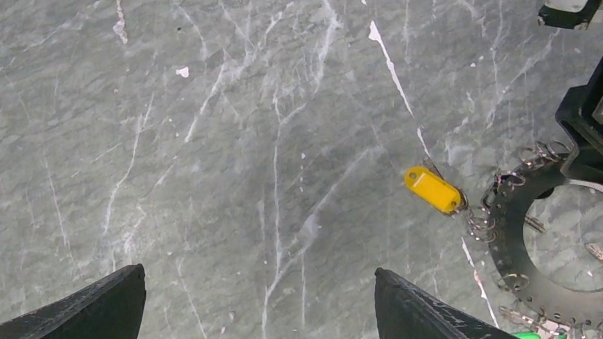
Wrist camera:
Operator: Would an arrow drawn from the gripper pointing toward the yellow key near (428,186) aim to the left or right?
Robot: right
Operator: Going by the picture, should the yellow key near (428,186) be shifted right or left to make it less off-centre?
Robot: left
